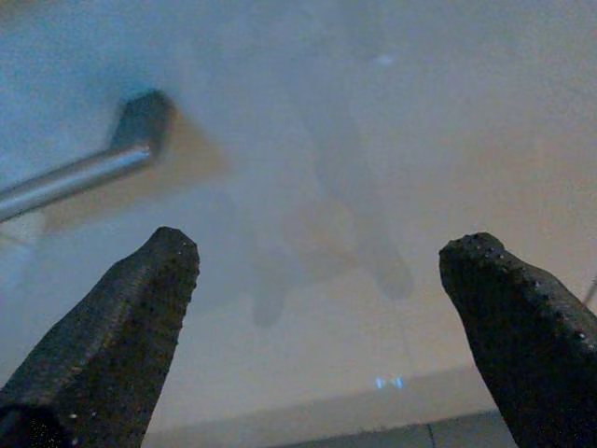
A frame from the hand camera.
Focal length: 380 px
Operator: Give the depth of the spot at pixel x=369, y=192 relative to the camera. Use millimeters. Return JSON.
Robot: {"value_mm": 176}
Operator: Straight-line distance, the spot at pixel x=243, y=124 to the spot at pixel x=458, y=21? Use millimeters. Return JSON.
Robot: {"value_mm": 81}
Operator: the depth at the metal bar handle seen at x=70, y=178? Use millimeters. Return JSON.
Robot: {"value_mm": 124}
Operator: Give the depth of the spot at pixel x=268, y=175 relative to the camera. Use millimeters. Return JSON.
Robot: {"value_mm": 162}
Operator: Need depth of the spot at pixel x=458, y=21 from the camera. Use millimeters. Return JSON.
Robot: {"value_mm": 120}
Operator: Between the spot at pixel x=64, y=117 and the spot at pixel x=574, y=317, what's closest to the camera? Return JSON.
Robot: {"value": "spot at pixel x=574, y=317"}
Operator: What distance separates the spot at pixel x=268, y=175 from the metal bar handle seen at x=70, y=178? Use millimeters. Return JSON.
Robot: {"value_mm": 74}
